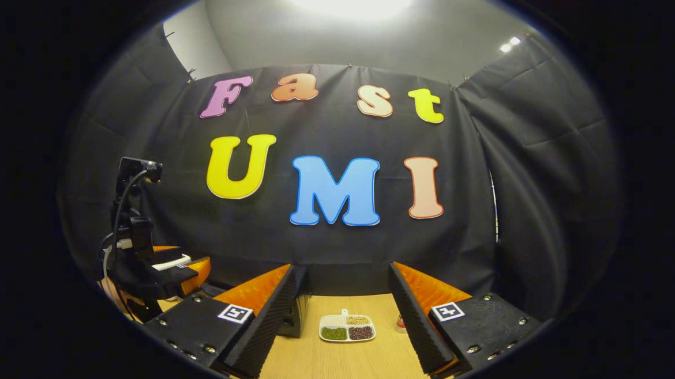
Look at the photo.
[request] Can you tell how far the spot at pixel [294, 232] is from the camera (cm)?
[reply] roughly 64.2 cm
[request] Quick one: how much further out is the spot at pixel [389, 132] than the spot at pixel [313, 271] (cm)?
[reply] roughly 12.8 cm
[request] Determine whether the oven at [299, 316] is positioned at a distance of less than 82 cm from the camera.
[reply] yep
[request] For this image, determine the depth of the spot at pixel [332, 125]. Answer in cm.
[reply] roughly 73.4 cm
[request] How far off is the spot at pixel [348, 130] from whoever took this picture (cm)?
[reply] roughly 73.2 cm
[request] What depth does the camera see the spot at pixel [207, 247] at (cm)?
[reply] roughly 61.7 cm
